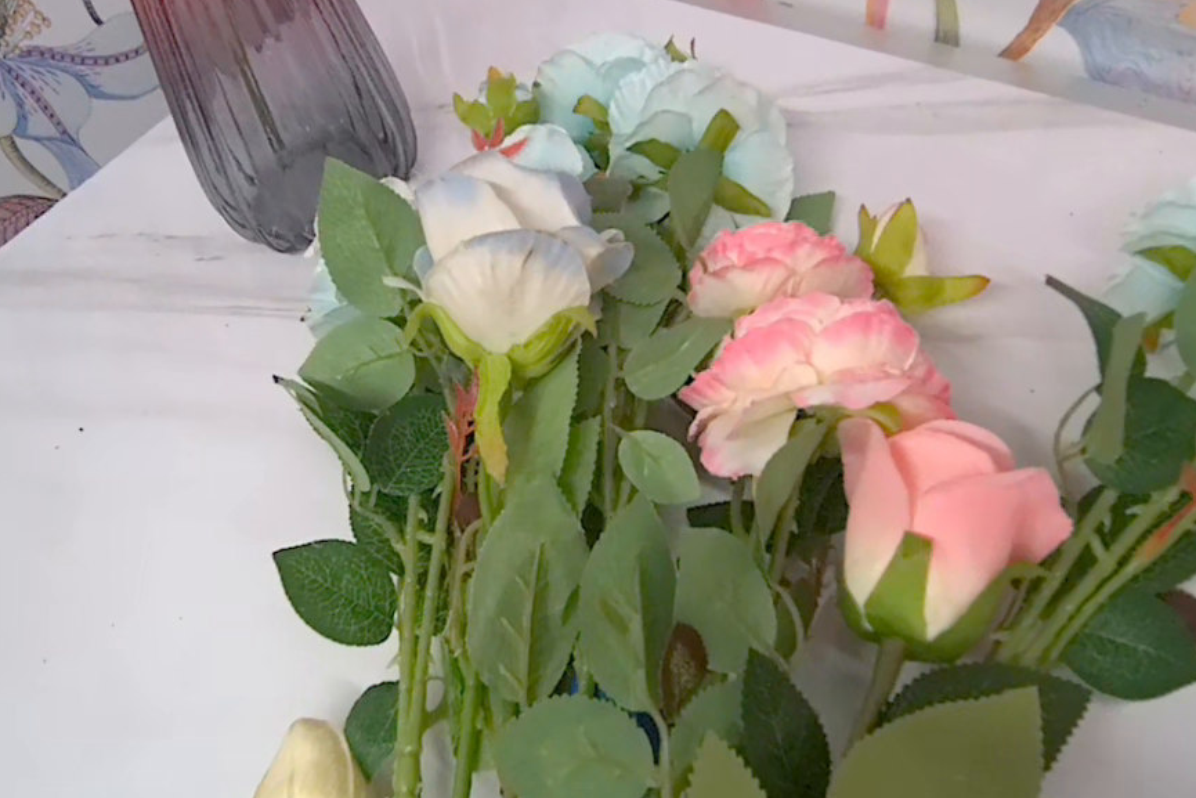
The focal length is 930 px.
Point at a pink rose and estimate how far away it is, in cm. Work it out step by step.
Pixel: (813, 351)
Edges: (691, 408), (919, 341)
Span in pixels = sqrt((919 - 691)^2 + (408 - 341)^2) = 238 px
Physical span ≈ 6.6 cm
Distance = focal length * physical span / span in pixels = 930 * 6.6 / 238 = 25.8 cm
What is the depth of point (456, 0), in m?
0.55
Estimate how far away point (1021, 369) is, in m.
0.33
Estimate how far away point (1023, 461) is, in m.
0.31
